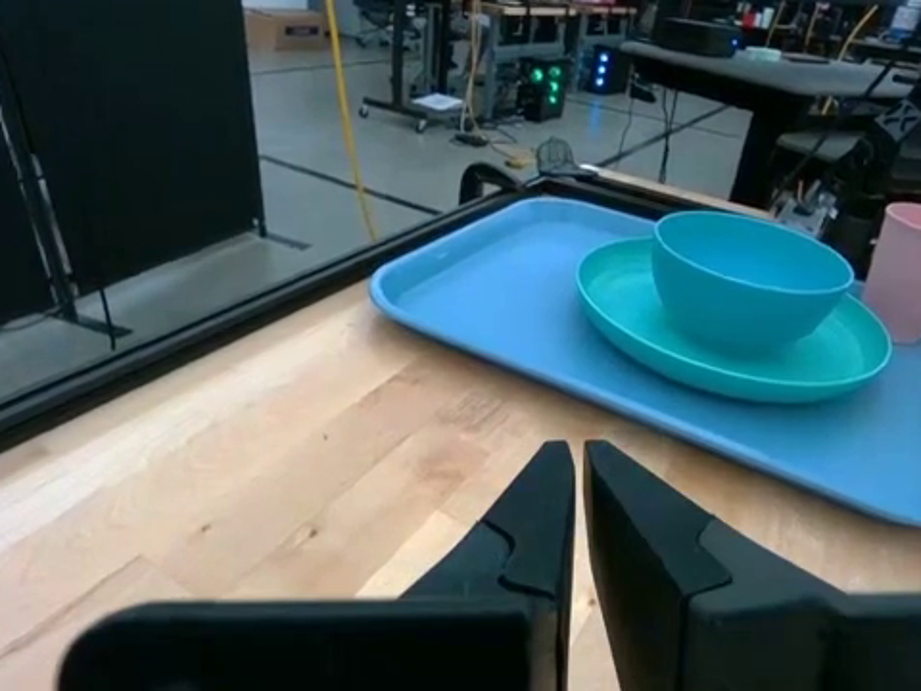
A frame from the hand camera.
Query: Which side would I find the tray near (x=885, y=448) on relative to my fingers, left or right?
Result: right
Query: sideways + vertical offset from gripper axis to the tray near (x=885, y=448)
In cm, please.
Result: right by 23.6 cm, then down by 14.4 cm
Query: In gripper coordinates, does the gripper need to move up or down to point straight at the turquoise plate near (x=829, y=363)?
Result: down
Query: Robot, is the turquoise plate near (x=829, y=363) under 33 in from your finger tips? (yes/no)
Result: yes
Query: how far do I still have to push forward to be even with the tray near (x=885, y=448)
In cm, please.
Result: 26.8 cm
